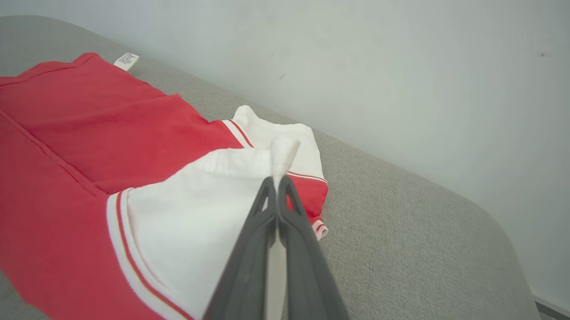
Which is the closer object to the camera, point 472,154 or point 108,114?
point 108,114

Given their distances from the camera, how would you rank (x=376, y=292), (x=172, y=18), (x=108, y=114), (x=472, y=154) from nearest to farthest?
1. (x=376, y=292)
2. (x=108, y=114)
3. (x=472, y=154)
4. (x=172, y=18)

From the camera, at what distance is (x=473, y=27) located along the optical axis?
31.5cm

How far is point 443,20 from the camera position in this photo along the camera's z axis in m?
0.324

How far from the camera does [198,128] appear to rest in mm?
260

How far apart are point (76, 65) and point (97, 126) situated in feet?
0.521

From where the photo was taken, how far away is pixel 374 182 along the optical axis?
306mm

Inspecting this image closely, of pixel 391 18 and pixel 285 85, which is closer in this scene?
pixel 391 18

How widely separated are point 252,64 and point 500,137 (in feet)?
1.669

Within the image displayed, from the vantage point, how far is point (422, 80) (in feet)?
1.251

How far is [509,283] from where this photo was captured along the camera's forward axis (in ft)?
0.833

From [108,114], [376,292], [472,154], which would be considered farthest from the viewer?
[472,154]

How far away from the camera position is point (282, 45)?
438mm

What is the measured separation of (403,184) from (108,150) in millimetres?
375

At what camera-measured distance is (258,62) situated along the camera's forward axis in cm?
47.8

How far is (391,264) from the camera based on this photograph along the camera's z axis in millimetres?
222

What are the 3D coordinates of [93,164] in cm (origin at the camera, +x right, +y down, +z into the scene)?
(-18.7, -1.2, 20.9)

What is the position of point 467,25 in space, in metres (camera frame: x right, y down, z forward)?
(0.277, -0.231, 0.316)

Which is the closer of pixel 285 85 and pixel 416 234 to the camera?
pixel 416 234

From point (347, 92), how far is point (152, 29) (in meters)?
0.500

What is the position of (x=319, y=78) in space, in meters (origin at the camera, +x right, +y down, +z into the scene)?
(0.070, -0.204, 0.449)

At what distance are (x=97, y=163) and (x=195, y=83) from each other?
0.755 feet

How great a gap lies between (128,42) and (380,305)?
0.800 meters
